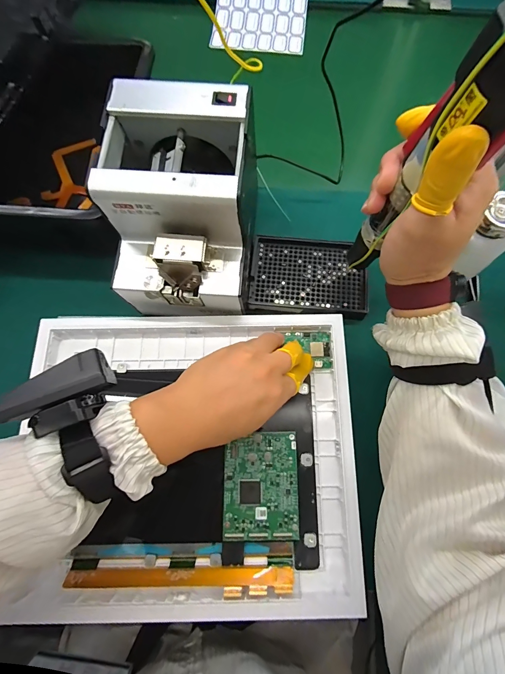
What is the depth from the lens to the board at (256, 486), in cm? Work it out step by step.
Edge pixels: (261, 431), (260, 541)
Real size parallel to the image plane ~ 10.6 cm
Size in pixels = sqrt((261 - 260)**2 + (541 - 431)**2) = 110 px
Focal length ~ 320 px
Depth = focal length * real size / size in pixels = 320 * 10.6 / 110 = 30.8 cm
